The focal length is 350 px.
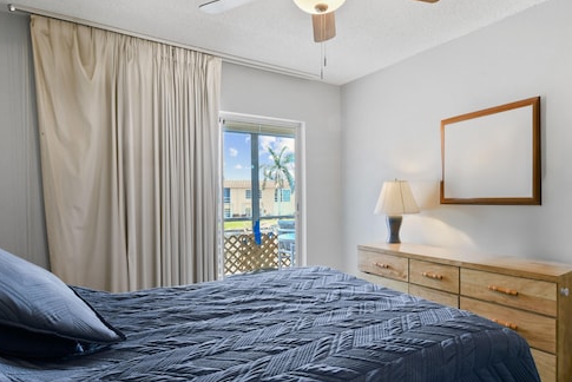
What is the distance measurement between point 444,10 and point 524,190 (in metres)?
1.37

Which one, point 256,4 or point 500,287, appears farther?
point 256,4

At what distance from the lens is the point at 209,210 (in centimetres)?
320

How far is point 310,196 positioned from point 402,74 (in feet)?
5.06

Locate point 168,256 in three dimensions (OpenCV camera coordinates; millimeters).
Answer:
(-972, 550, 2967)

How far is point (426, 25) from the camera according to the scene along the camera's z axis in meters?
2.67

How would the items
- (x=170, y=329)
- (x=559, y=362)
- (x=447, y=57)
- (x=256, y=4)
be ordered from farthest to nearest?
(x=447, y=57) → (x=256, y=4) → (x=559, y=362) → (x=170, y=329)

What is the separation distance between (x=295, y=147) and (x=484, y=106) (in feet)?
6.32

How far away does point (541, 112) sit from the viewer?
90.9 inches

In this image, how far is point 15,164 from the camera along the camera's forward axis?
2.64 m

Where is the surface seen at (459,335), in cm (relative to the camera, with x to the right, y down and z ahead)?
(57, 47, 109)

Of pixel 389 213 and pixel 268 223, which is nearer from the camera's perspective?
pixel 389 213

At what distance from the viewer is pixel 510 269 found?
6.43 ft

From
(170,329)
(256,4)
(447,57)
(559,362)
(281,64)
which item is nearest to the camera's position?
(170,329)

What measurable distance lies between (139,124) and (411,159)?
7.86ft

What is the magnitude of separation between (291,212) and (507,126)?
87.2 inches

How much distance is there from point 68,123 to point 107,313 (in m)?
1.85

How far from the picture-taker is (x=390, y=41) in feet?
9.68

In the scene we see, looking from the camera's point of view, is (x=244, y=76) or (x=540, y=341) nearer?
(x=540, y=341)

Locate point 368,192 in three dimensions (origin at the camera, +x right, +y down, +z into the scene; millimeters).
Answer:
(905, 24, 3780)

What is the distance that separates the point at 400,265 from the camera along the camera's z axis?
2.71 metres

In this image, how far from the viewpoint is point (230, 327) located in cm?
123

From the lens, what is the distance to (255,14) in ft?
8.48
